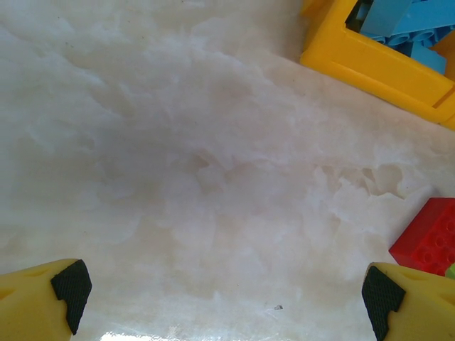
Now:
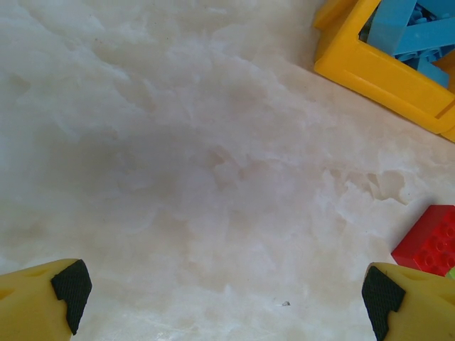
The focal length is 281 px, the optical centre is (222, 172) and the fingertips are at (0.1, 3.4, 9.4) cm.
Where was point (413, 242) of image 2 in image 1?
[412, 238]
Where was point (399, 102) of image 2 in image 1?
[392, 93]
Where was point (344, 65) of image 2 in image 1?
[331, 55]
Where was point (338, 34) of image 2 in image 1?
[324, 23]
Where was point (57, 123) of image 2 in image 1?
[30, 135]
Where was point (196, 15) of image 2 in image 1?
[172, 10]
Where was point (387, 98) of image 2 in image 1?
[380, 89]
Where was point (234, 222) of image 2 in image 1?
[221, 227]
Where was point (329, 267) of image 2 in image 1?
[323, 268]
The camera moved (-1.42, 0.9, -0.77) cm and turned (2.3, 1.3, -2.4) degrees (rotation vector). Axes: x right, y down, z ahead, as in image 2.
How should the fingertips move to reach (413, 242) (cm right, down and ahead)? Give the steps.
In image 1: (412, 238)
Lens distortion: small
Without the rotation = (412, 238) rotated by (-2.3, -1.3, 2.4) degrees = (402, 257)
Parallax in y = 257 − 242 = 15 px
Pixels from centre = 257 − 172 = 85 px
Depth = (focal length × move down − pixels from centre × move ahead) / parallax = (281 × 0.9 − 85 × (-0.77)) / 15 = (252.9 − (-65.45)) / 15 = 318.35 / 15 = 21.2 cm
Right of the camera ≈ 14.6 cm
Down from the camera ≈ 5.4 cm
Offset = (right, down, depth) − fingertips = (14.6, 5.4, 21.2) − (0.1, 3.4, 9.4) = (14.5, 2.0, 11.8) cm
Would closing now pinch that exact spot? no
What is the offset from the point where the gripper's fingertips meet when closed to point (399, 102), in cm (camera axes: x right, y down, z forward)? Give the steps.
In image 1: (392, 93)
Lens distortion: small
Without the rotation = (392, 93) rotated by (-2.3, -1.3, 2.4) degrees = (385, 113)
Parallax in x = 385 − 399 = -14 px
Pixels from centre = 385 − 222 = 163 px
Depth = (focal length × move right − pixels from centre × move ahead) / parallax = (281 × (-1.42) − 163 × (-0.77)) / (-14) = (-399.02 − (-125.51)) / (-14) = -273.51 / (-14) = 19.5 cm
Right of the camera = (x − centre x) × depth / focal length = (399 − 222) × 19.5 / 281 = 12.3 cm
Down from the camera = (y − centre y) × depth / focal length = (102 − 172) × 19.5 / 281 = -4.9 cm
Offset = (right, down, depth) − fingertips = (12.3, -4.9, 19.5) − (0.1, 3.4, 9.4) = (12.2, -8.3, 10.1) cm
Would closing now pinch that exact spot? no
